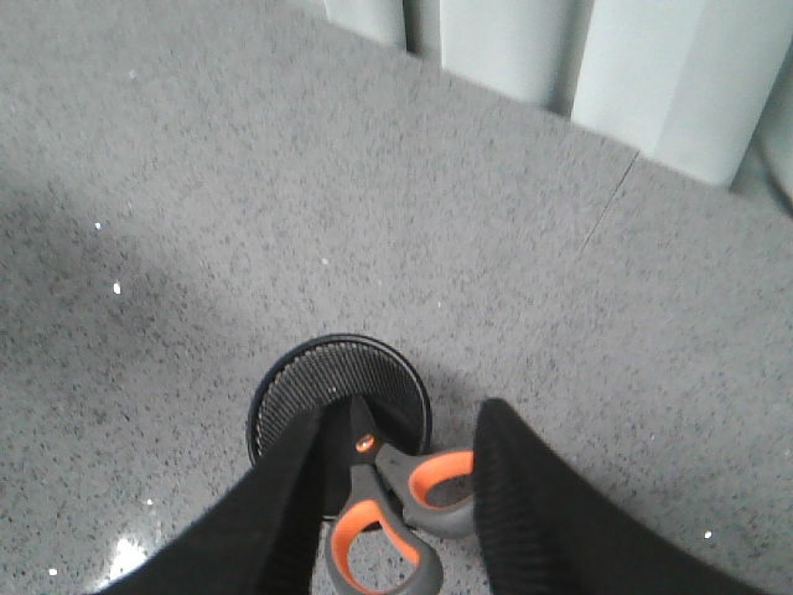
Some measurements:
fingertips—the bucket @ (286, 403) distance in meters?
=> 0.209 metres
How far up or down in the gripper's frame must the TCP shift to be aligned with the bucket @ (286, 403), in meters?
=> down: 0.097 metres
